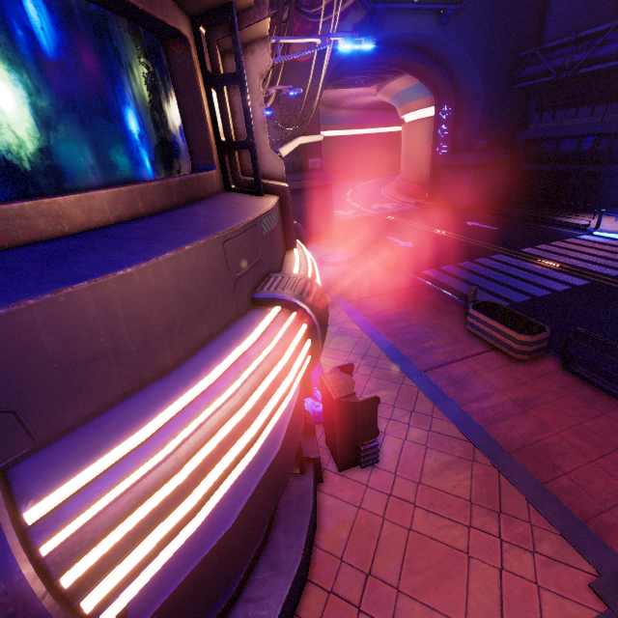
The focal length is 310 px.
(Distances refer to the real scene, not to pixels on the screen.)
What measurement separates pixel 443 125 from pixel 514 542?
103 feet

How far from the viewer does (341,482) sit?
6039mm

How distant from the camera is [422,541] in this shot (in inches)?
198

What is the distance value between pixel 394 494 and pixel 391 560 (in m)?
1.06

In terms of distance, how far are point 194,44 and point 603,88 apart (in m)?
28.5

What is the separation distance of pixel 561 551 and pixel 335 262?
46.5ft

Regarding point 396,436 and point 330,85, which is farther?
point 330,85

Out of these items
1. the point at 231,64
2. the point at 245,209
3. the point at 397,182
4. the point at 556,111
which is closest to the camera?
the point at 245,209

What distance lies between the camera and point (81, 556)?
44.4 inches

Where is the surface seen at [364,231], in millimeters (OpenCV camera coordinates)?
(4298, -6018, 23922)

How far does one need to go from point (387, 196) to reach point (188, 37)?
127ft

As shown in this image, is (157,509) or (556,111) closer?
(157,509)

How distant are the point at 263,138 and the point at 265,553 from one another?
559 cm

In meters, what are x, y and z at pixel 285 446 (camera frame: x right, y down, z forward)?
(-0.27, 1.57, 3.52)

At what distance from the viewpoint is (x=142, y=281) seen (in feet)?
5.35

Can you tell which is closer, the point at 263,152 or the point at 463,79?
the point at 263,152

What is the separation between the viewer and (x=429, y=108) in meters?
30.2

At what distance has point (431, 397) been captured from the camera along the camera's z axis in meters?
7.77

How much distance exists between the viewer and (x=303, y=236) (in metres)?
4.50

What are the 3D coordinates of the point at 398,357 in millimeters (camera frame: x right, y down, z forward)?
(2687, 1467, 9297)

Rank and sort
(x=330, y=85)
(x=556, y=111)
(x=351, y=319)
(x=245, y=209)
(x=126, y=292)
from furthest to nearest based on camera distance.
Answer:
(x=330, y=85)
(x=556, y=111)
(x=351, y=319)
(x=245, y=209)
(x=126, y=292)

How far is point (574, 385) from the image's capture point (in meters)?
7.70

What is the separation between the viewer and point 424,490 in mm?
5758
